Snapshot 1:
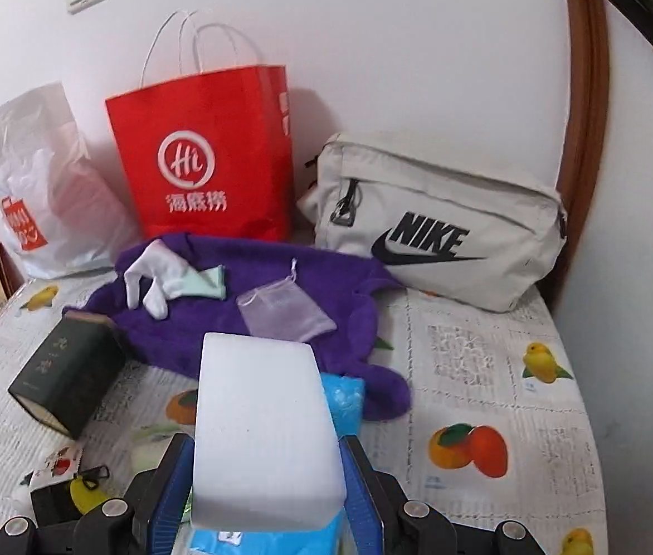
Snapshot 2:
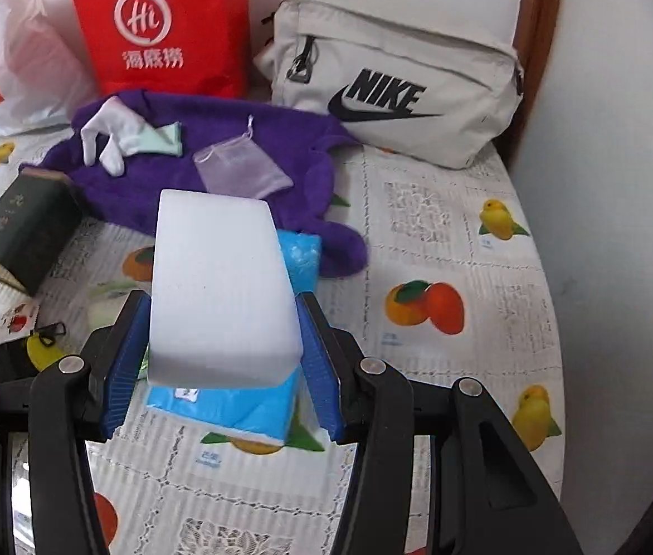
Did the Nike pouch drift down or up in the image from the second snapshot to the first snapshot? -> Down.
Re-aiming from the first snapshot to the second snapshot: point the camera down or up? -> Down.
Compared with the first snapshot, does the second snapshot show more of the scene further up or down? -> Down.
